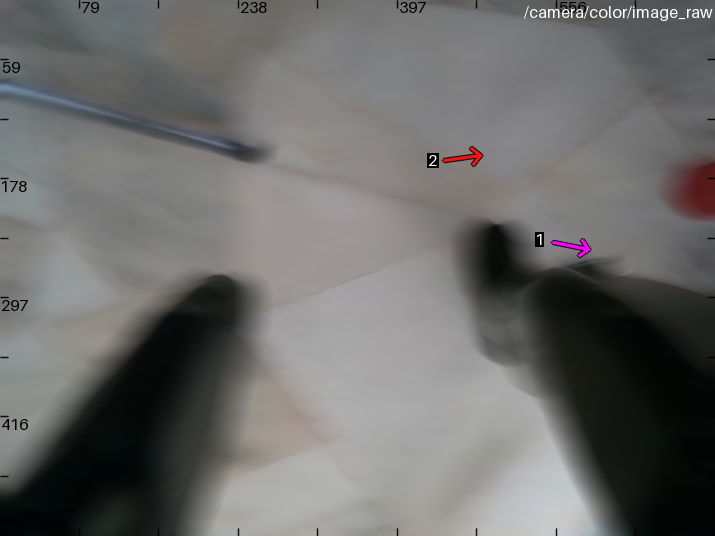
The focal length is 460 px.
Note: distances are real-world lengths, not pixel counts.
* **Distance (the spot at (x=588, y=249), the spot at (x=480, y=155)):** 18.9cm
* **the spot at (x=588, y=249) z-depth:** 60.4cm
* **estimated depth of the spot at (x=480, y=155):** 60.4cm
